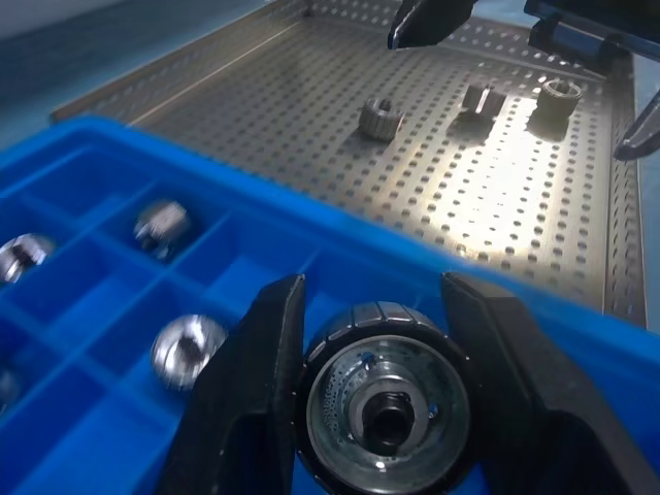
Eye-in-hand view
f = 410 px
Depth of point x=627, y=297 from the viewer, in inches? Approximately 8.9 in
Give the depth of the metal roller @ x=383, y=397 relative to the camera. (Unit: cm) Approximately 7.7 cm
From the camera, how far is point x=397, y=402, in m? Approximately 0.076 m
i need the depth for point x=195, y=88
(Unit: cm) Approximately 41.6 cm
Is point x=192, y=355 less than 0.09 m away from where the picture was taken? No
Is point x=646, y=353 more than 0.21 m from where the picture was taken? No
